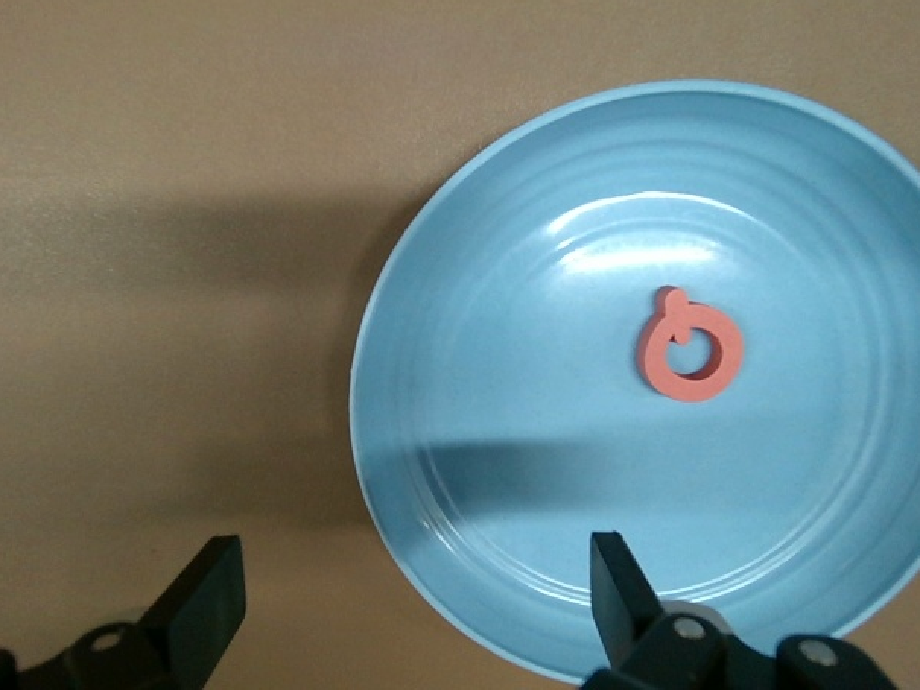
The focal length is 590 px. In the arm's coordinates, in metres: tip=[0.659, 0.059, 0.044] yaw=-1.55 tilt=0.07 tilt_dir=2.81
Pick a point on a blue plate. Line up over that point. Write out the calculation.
Blue plate: at (469, 462)
Spot straight below the gripper: (425, 484)
Gap right in the image: about 0.015 m
Gap up in the image: about 0.005 m
Image right, in the arm's axes = (cos(yaw), sin(yaw)) = (cos(-1.55), sin(-1.55)) = (0.021, -1.000)
Image up, in the arm's axes = (-sin(yaw), cos(yaw)) = (1.000, 0.021)
Move = gap right * image right + gap up * image up = 0.015 * (0.021, -1.000) + 0.005 * (1.000, 0.021) = (0.005, -0.015) m
New position = tip + move = (0.659, 0.059) + (0.005, -0.015) = (0.664, 0.044) m
Length of the move = sqrt(0.005^2 + (-0.015)^2) = 0.016 m
Lined up already (within 0.02 m)? 0.016 < 0.02, so yes
